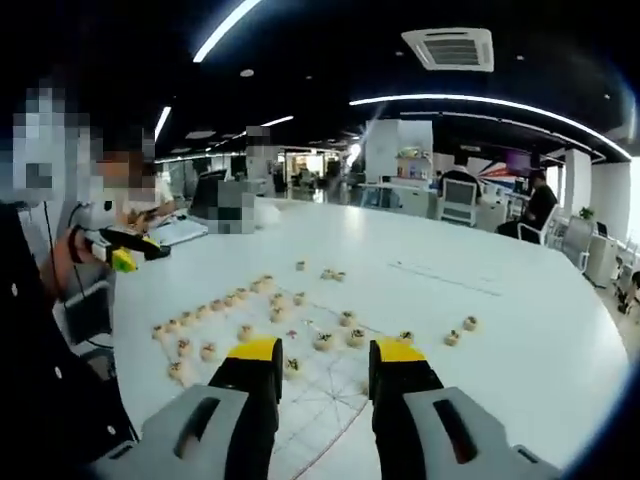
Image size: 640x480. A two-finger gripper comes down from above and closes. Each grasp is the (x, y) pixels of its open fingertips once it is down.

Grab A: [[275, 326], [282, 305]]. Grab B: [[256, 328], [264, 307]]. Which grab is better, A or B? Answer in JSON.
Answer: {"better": "A", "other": "misses"}

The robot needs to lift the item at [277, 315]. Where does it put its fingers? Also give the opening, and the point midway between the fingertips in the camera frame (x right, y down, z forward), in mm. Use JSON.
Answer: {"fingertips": [[268, 311], [287, 319]], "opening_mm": 39, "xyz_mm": [-74, 114, 307]}

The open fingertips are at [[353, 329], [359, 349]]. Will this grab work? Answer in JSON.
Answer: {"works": true}

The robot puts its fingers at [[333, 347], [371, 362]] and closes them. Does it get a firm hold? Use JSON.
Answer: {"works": false, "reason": "misses"}

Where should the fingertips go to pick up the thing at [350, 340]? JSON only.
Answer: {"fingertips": [[347, 355], [362, 325]]}

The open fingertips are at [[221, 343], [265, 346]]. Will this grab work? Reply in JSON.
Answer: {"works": false, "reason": "misses"}

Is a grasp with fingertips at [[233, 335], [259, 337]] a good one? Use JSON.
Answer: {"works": true}

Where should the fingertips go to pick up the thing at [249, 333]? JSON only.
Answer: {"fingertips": [[232, 338], [261, 331]]}

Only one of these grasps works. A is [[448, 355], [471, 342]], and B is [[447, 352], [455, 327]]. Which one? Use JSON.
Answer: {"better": "B", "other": "misses"}

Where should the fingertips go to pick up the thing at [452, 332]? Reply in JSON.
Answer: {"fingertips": [[440, 334], [464, 343]]}

